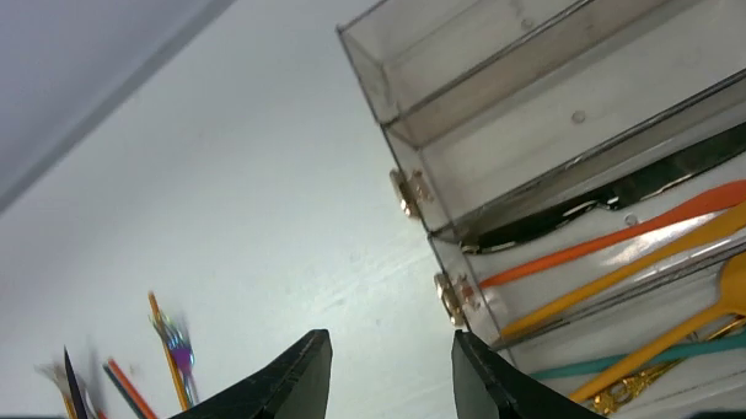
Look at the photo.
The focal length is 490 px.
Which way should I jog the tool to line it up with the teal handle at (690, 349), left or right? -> right
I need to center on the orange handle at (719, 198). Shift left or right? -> right
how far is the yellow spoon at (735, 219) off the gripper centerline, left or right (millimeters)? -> right: 205
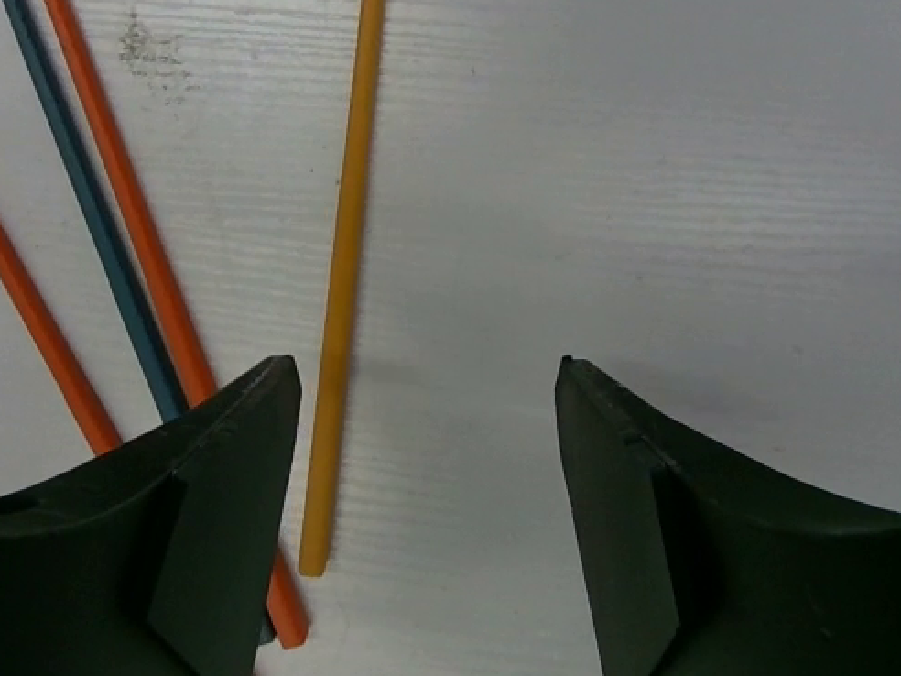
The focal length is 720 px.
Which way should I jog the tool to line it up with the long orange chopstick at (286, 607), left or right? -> left
